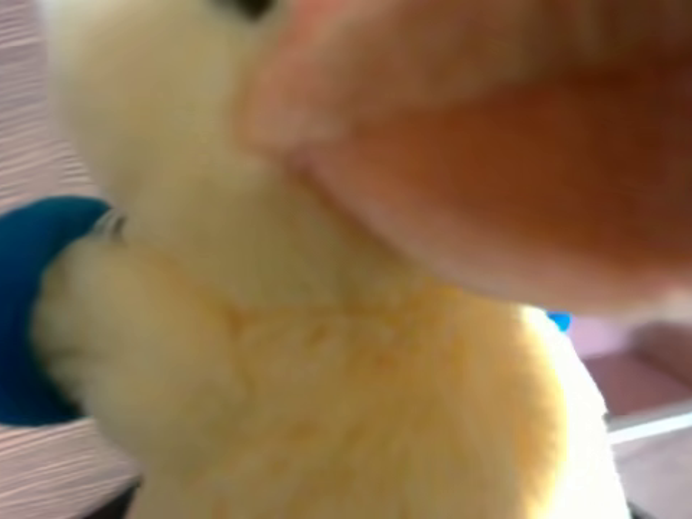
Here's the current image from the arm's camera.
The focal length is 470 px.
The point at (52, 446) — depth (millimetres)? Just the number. 343
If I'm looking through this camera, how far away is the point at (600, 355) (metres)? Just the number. 0.347
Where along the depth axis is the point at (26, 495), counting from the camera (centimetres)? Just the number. 34.9
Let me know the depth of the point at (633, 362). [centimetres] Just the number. 32.6
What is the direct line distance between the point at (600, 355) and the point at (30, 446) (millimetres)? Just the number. 423
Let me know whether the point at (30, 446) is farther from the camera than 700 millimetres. no
